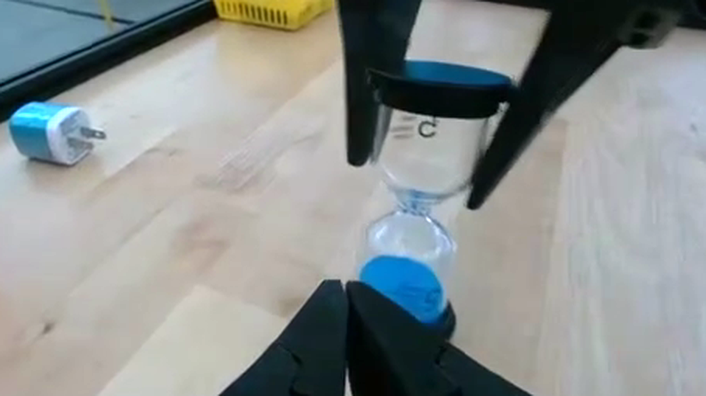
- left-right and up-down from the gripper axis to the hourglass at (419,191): 30 mm right and 6 mm up
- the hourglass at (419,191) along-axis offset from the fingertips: 58 mm
